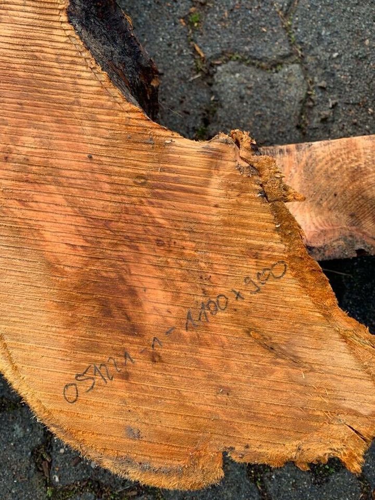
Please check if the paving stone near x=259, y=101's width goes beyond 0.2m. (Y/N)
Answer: N.
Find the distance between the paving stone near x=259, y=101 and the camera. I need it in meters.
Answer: ~0.858m.
